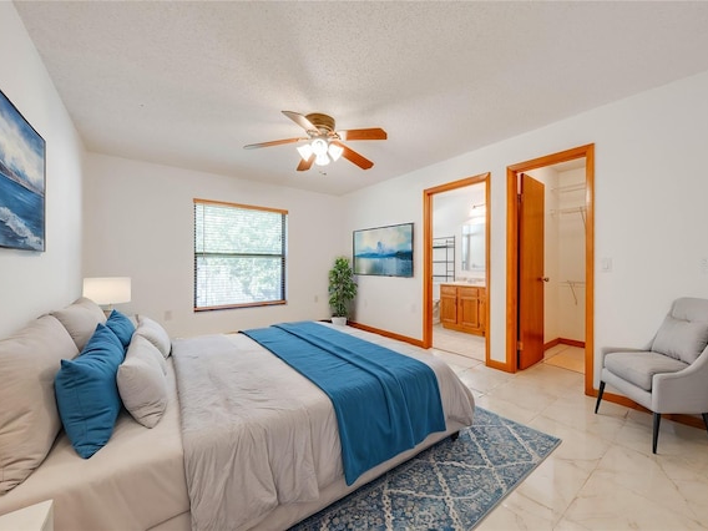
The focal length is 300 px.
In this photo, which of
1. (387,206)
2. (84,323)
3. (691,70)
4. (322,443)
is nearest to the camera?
(322,443)

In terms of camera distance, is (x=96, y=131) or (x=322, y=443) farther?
(x=96, y=131)

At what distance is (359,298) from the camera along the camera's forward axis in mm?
5597

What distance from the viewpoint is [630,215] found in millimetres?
2636

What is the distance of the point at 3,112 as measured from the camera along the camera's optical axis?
1.38 meters

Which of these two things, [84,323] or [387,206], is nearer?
[84,323]

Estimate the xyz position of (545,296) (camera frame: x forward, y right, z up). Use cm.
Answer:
(435, 268, -43)

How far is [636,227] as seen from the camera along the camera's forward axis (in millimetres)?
2607

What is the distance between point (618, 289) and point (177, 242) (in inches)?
199

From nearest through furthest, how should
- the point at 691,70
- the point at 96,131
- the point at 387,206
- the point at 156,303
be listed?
the point at 691,70 → the point at 96,131 → the point at 156,303 → the point at 387,206

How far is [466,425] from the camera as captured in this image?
2.12 meters

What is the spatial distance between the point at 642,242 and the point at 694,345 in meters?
0.87

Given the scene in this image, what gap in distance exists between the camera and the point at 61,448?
1.16 metres

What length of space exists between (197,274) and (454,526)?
422 centimetres

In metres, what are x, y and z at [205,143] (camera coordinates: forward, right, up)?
(3.38, -1.68, 1.36)

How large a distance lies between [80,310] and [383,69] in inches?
102

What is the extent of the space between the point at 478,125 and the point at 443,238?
11.2ft

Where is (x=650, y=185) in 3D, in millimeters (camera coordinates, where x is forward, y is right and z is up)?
(2532, 2400, 654)

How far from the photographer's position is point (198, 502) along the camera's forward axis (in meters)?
1.17

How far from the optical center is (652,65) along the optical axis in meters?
2.18

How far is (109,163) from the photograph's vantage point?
12.2 feet

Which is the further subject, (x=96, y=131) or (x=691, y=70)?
(x=96, y=131)

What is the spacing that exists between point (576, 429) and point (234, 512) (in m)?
2.42
